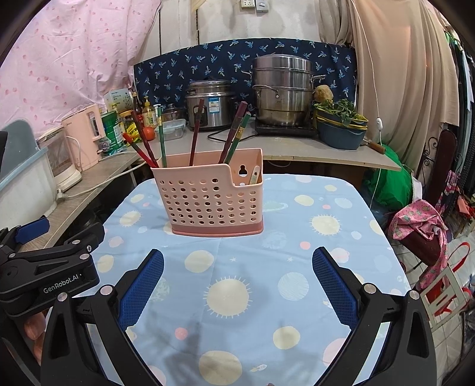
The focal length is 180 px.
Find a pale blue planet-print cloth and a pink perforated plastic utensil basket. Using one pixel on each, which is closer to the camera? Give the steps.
Pale blue planet-print cloth: pixel (238, 311), depth ~ 22.1 cm
Pink perforated plastic utensil basket: pixel (205, 200), depth ~ 30.2 cm
Depths: 22.1 < 30.2
Closer: pale blue planet-print cloth
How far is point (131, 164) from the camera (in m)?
0.618
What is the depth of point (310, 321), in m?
0.194
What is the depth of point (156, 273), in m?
0.096
